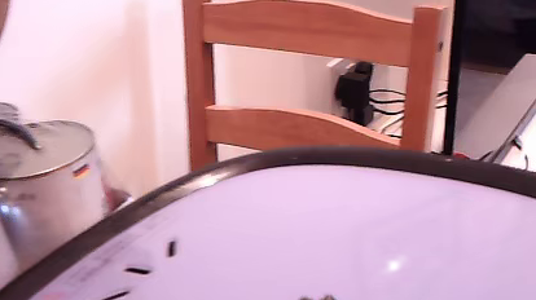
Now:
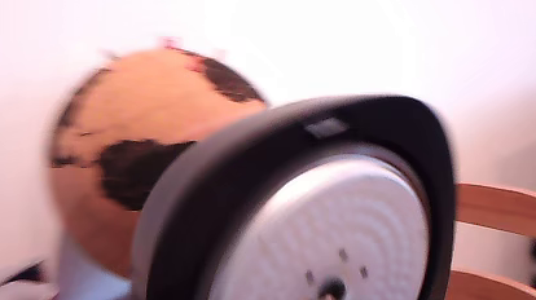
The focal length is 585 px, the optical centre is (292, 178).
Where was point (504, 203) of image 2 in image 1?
[313, 19]
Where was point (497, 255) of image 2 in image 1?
[302, 96]
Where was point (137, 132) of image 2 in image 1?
out of view
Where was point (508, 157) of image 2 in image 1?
out of view
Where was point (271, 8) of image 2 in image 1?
out of view
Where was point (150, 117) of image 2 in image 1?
out of view
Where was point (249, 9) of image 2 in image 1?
out of view
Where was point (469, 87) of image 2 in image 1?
out of view
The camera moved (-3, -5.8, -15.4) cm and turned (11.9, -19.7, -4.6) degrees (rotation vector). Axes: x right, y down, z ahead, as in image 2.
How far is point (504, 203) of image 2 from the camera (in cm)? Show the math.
Same point in image 1: (313, 19)
Lens distortion: small
Without the rotation = (313, 19) rotated by (-11.9, 19.7, 4.6) degrees = (530, 149)
Shift in y = 149 - 203 = -54 px
Pixels from centre = 149 - 178 = -29 px
Depth = (focal length * move down - pixels from centre * move ahead) / shift = (585 * (-5.8) - (-29) * (-15.4)) / (-54) = (-3393 - 446.6) / (-54) = -3839.6 / (-54) = 71.1 cm
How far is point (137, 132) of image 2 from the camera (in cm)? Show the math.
Same point in image 1: out of view, so can't triangulate
Depth by eye ≈ 50.6 cm
